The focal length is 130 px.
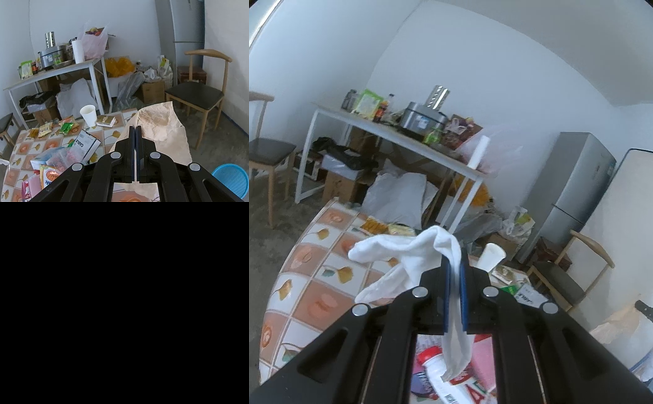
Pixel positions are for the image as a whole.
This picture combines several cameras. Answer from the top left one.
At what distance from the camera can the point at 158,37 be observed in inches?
74.96

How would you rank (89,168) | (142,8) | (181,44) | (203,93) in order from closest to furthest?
1. (89,168)
2. (203,93)
3. (181,44)
4. (142,8)

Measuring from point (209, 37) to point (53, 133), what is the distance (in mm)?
1759

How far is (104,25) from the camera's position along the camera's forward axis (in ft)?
6.016

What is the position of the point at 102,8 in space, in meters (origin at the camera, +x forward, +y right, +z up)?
(1.692, -0.408, 1.566)

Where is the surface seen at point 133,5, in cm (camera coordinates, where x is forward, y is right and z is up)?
(167.1, 11.4, 160.1)

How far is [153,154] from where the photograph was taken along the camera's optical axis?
77 mm

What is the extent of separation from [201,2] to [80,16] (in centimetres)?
195.0

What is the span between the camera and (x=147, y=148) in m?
0.090

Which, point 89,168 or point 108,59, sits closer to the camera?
point 89,168

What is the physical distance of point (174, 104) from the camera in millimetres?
1474

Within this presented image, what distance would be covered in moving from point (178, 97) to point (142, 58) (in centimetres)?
142.0

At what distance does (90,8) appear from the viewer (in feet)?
5.528

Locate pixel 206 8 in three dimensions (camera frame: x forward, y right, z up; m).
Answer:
(0.985, 0.986, 1.160)

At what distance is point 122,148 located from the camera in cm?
9.0

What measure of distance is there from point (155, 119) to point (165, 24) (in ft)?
6.117

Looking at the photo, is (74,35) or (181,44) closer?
(181,44)

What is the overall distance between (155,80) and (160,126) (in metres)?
1.437

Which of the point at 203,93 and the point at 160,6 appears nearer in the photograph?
the point at 203,93

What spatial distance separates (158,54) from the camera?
2030mm

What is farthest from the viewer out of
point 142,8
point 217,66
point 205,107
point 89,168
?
point 142,8

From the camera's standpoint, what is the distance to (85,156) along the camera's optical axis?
0.997 feet

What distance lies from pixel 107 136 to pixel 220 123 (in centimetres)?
116.2
